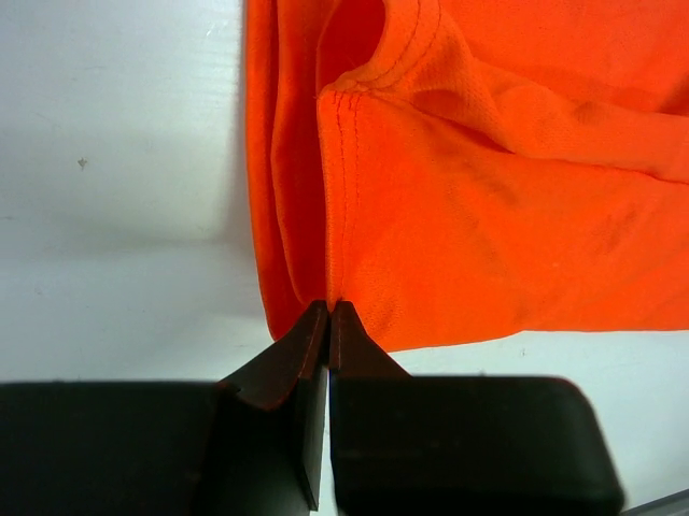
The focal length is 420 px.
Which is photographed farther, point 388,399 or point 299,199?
point 299,199

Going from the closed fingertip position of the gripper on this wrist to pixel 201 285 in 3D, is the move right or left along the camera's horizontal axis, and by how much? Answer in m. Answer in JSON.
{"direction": "left", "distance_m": 0.054}

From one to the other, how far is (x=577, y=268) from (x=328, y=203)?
0.499 ft

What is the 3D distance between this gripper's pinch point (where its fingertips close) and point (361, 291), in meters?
0.035

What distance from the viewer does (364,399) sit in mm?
33

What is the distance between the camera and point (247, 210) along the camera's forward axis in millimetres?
166

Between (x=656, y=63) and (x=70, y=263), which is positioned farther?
(x=656, y=63)

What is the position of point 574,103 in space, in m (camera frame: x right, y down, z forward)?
(0.103, -0.073, 0.188)

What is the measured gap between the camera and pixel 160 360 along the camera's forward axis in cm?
17.9

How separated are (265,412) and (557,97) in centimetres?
19.4

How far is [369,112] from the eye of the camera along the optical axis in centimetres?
16.4

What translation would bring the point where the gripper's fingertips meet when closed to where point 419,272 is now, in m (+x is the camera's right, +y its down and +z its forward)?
(0.039, -0.012, 0.045)

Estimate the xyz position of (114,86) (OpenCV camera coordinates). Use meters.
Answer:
(-0.076, -0.058, 0.136)

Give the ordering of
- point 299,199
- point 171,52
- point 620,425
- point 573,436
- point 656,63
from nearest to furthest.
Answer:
point 573,436
point 171,52
point 299,199
point 656,63
point 620,425

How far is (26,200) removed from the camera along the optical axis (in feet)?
0.460

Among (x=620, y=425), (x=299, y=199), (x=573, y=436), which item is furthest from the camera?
(x=620, y=425)

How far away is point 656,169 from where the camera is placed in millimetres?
215

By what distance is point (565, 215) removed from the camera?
213 mm

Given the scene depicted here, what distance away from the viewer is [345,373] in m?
0.082

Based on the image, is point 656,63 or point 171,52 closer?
point 171,52

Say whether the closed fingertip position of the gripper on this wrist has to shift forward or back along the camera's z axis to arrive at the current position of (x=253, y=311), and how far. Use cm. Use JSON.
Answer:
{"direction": "forward", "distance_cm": 3.4}

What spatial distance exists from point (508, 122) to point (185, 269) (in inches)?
5.72

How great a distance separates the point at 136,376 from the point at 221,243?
0.070 metres

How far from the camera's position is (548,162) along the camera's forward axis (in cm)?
19.7

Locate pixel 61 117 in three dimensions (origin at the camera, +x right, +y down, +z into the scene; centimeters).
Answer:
(-9.2, -4.7, 13.5)

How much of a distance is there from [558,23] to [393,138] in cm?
8.6

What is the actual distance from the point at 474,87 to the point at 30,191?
0.161m
